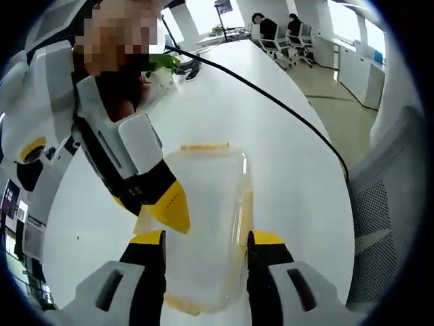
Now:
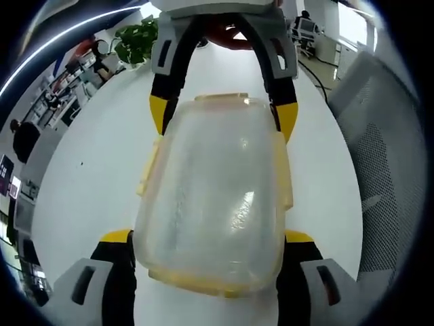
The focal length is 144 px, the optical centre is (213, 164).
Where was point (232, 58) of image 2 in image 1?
[224, 102]
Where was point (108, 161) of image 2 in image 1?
[103, 250]
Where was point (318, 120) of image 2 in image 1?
[328, 228]
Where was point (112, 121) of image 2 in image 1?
[100, 193]
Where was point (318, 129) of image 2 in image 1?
[323, 245]
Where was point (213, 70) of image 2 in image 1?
[199, 131]
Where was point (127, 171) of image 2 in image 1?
hidden
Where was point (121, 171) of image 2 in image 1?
hidden
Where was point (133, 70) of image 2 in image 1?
hidden
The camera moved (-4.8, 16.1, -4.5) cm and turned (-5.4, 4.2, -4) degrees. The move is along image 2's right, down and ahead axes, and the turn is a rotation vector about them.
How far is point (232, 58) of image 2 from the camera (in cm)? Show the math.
In image 1: (224, 102)
Lens distortion: too large to triangulate
Depth ≈ 38.9 cm
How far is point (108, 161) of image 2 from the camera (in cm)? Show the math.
In image 1: (103, 250)
Lens distortion: too large to triangulate
Depth ≈ 25.0 cm
